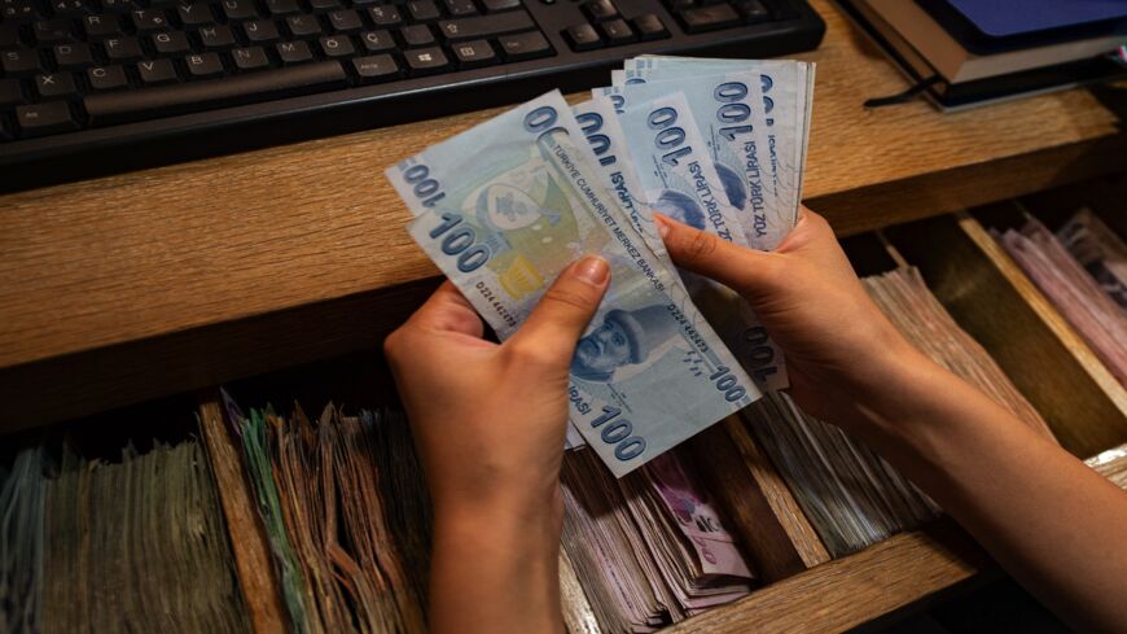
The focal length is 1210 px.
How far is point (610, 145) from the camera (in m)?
0.498
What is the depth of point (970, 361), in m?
0.605
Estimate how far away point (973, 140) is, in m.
0.603
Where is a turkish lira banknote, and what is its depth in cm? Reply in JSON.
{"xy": [547, 227], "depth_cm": 48.8}
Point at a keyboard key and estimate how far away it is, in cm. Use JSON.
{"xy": [213, 93], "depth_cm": 50.8}
